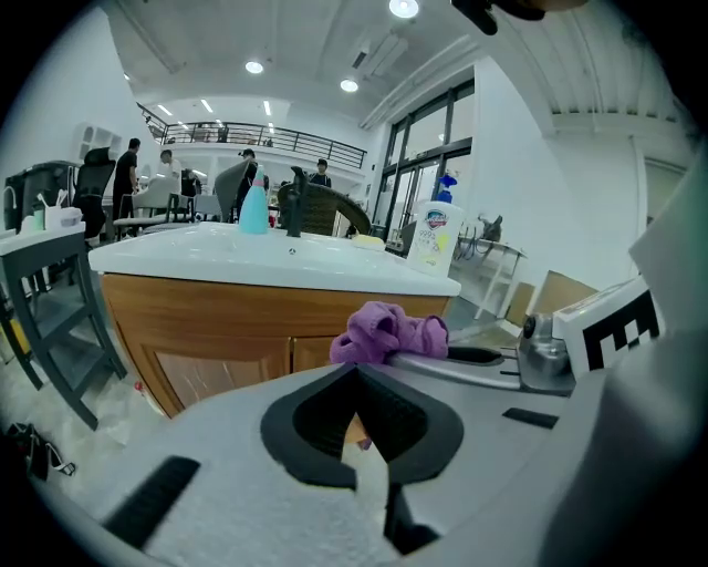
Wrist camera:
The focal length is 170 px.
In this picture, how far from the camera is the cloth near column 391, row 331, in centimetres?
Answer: 12.5
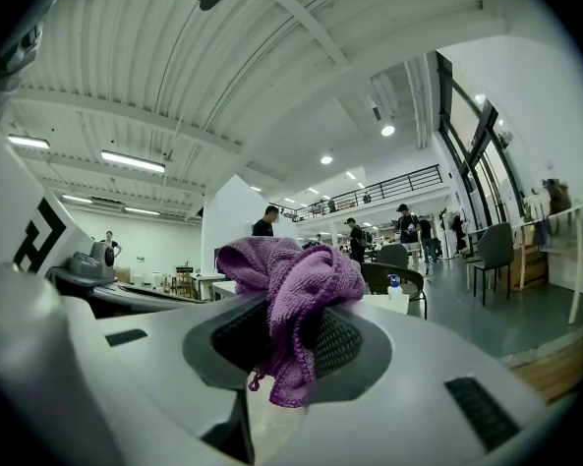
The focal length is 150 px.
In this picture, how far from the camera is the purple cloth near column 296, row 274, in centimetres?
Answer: 8.4
